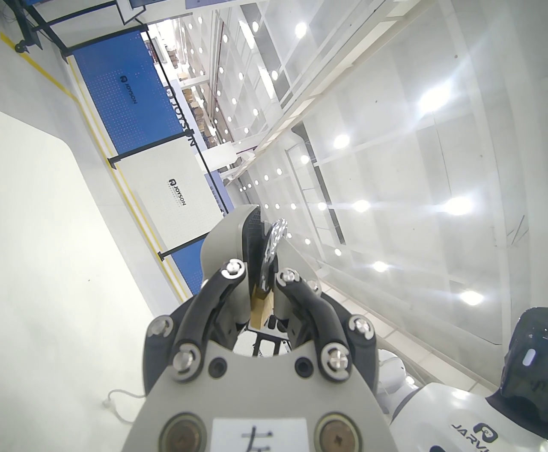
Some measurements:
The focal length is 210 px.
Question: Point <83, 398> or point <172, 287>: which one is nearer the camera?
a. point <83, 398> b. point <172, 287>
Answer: a

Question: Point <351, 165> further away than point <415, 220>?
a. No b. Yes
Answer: b

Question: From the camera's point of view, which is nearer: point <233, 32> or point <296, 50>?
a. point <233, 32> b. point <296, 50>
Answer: b

